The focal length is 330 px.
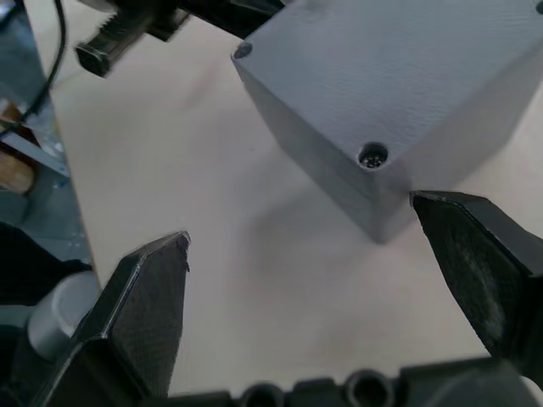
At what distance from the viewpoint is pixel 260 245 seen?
0.140 metres

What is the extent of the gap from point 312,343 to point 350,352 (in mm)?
13

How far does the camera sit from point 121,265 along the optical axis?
2.94 inches

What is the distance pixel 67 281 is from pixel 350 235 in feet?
0.957

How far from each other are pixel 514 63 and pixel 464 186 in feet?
0.181

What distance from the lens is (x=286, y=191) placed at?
0.150 metres

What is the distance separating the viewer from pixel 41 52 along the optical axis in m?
0.247

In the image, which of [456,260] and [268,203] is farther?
[268,203]

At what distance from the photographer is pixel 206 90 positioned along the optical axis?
7.52 inches

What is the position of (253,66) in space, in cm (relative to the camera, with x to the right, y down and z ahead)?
(-0.6, -4.5, 11.0)

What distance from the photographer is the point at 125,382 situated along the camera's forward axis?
0.063 metres

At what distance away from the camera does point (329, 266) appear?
0.422 feet

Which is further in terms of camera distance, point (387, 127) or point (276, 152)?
point (276, 152)

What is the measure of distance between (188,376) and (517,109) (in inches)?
5.83

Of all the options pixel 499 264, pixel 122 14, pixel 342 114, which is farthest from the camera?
pixel 122 14

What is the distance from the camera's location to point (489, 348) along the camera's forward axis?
71mm

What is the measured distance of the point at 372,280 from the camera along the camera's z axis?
12.2cm

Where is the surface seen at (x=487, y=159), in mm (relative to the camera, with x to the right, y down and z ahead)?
(84, -16, 128)

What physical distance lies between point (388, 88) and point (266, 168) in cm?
7.8

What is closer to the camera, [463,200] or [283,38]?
[463,200]

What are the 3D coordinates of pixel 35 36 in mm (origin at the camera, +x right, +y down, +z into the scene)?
(-184, -128, 255)

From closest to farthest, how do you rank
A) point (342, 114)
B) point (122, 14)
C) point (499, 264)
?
point (499, 264)
point (342, 114)
point (122, 14)
